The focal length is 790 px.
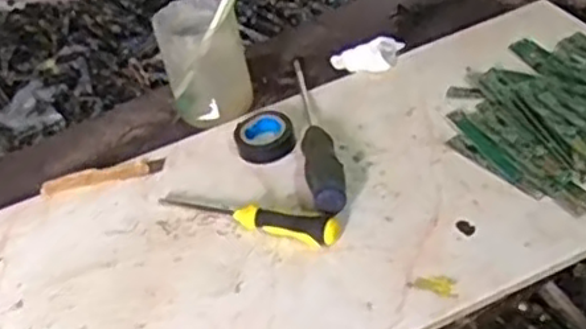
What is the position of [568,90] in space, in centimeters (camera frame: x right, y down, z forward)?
(22.1, -6.0, 64.1)

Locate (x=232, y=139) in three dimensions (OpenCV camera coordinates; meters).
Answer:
(-0.052, -0.022, 0.683)

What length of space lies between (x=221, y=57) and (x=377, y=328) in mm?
289

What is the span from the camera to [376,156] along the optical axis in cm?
66.0

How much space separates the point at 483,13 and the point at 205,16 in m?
0.29

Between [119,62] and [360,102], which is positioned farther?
[119,62]

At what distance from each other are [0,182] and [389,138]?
0.35m

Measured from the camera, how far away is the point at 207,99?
2.336ft

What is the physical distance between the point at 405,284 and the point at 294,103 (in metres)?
0.23

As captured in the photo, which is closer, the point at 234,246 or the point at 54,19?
the point at 234,246

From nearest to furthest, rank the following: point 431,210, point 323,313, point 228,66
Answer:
point 323,313
point 431,210
point 228,66

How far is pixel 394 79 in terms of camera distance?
730 millimetres

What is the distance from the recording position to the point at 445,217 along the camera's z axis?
1.961 feet

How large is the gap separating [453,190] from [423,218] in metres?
0.04

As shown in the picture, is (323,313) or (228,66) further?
(228,66)

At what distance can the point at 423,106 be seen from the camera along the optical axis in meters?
0.69

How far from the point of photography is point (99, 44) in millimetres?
1576

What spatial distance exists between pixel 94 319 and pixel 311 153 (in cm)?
21.0

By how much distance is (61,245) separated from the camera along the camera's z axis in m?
0.63

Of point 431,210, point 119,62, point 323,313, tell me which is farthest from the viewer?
point 119,62

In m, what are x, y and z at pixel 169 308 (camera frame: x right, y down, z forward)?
(-0.088, 0.103, 0.566)

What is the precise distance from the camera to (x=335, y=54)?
0.77 meters

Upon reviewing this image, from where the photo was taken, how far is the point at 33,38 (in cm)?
158.3
